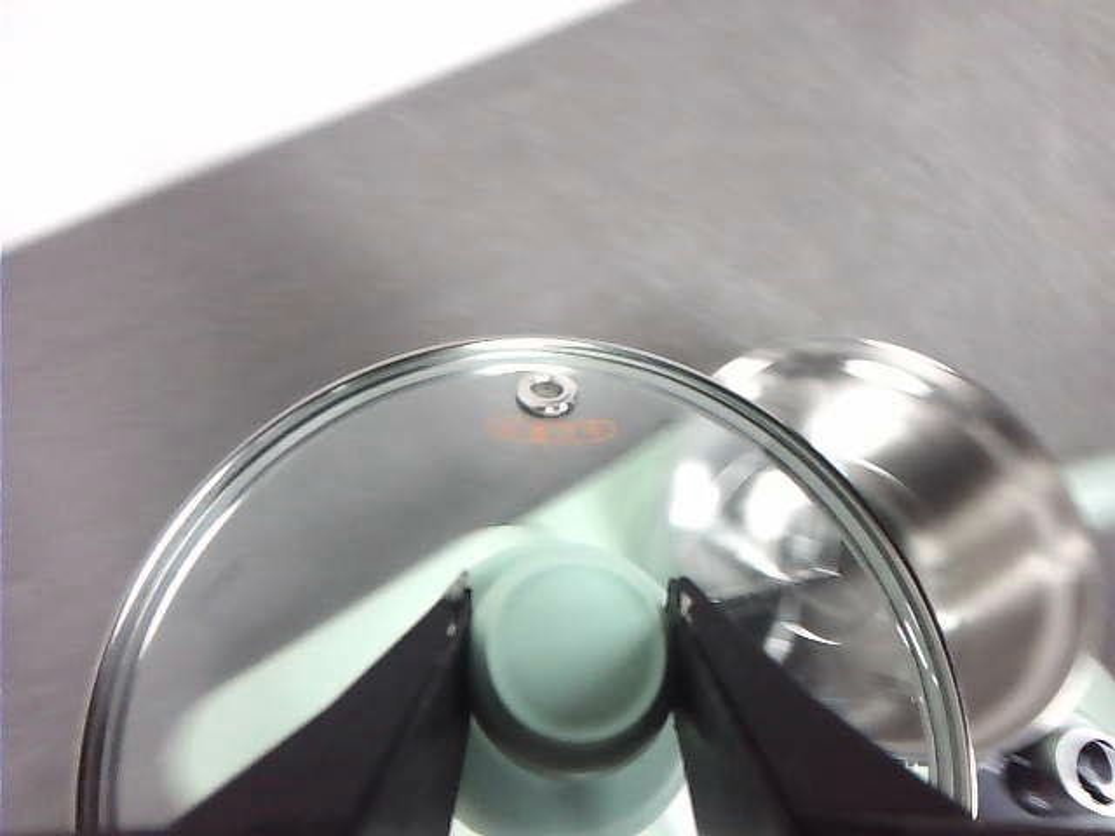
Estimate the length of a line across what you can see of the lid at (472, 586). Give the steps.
Actual size ≈ 15.2 cm
Edges: (133, 586), (915, 586)
Apparent size = 915 - 133 = 782 px
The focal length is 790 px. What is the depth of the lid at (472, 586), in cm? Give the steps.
Depth = focal length * actual size / apparent size = 790 * 15.2 / 782 = 15.4 cm
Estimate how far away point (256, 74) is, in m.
0.481
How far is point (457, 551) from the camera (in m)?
0.171
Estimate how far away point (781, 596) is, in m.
0.170
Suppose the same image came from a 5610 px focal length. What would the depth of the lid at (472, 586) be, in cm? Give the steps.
Depth = focal length * actual size / apparent size = 5610 * 15.2 / 782 = 109.0 cm
